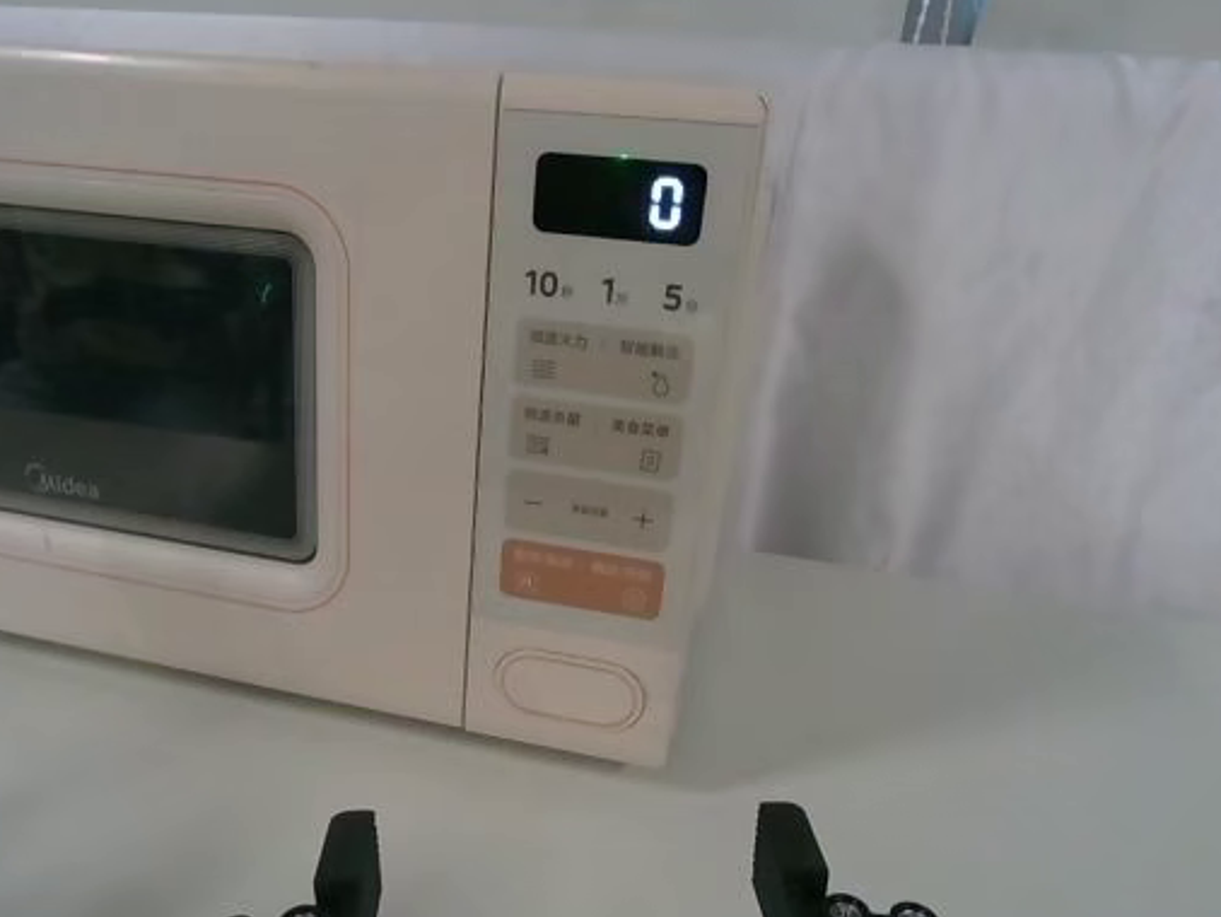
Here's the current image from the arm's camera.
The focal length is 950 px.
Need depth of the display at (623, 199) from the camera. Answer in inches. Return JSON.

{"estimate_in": 11.5}

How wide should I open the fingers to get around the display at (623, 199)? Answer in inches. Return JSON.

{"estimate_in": 0.9}

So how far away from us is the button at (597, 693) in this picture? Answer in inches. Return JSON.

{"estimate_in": 14.1}

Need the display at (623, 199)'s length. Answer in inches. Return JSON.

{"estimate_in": 2.0}

